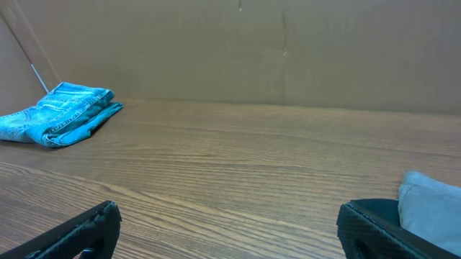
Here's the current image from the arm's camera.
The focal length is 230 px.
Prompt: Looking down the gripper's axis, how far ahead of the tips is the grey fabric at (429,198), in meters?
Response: Close to 0.142 meters.

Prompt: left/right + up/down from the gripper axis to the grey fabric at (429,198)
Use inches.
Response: To line the gripper up with the grey fabric at (429,198) in its own frame, it should move 9.2 inches to the right and 4.5 inches down.

